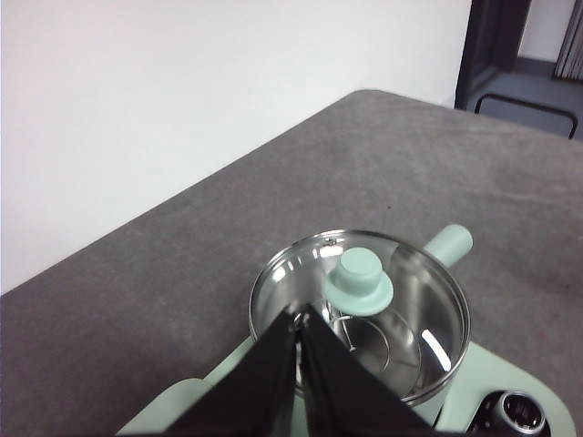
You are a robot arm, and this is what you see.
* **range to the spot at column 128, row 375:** 16.7 inches
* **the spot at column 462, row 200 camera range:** 24.9 inches
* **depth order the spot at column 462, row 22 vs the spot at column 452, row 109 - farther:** The spot at column 462, row 22
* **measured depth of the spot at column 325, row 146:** 30.4 inches
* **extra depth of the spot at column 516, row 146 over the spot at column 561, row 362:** 12.9 inches
